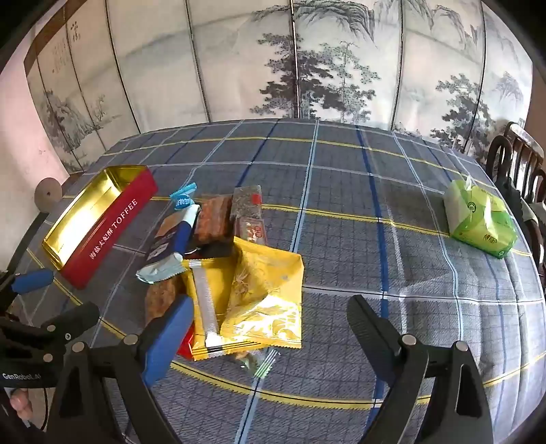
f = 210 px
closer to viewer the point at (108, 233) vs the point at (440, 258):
point at (440, 258)
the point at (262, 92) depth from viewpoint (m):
0.824
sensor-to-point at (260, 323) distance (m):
0.157
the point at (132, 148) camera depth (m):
0.524
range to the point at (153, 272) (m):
0.174
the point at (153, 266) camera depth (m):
0.177
